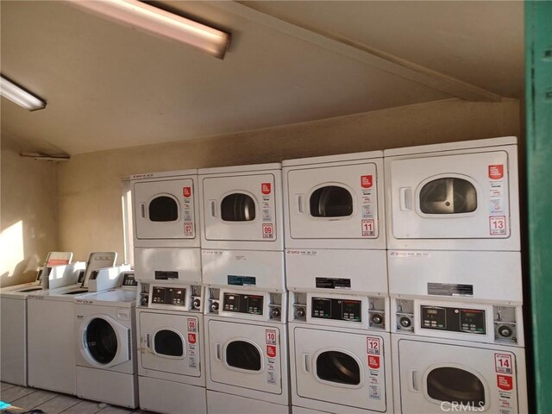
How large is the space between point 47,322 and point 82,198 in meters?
1.65

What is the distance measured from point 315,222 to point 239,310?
35.3 inches

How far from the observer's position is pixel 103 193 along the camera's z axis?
4.28m

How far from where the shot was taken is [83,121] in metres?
3.62

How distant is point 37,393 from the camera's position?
3414mm

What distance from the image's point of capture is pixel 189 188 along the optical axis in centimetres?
273

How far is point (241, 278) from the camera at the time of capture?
2.55m

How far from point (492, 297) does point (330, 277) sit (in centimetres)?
91

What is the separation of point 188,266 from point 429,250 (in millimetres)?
1764

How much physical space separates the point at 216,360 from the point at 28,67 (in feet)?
9.13

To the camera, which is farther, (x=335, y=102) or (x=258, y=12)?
(x=335, y=102)

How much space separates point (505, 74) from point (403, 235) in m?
1.19

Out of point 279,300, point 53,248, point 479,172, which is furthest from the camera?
point 53,248

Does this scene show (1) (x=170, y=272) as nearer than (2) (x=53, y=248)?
Yes

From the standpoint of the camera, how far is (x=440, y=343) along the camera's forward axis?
201 centimetres

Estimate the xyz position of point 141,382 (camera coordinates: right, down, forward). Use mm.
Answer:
(-1139, 1481, 2916)

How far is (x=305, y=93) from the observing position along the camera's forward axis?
2730mm

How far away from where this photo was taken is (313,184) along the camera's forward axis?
2.32 meters

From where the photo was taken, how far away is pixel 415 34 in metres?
1.84

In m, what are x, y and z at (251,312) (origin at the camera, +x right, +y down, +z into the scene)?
(-0.18, 0.78, 2.54)

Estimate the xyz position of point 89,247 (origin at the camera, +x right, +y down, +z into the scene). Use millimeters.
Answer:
(-2379, 511, 4402)

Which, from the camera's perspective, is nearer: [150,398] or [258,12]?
[258,12]

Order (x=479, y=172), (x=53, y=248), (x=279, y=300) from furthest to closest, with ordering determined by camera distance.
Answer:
(x=53, y=248), (x=279, y=300), (x=479, y=172)
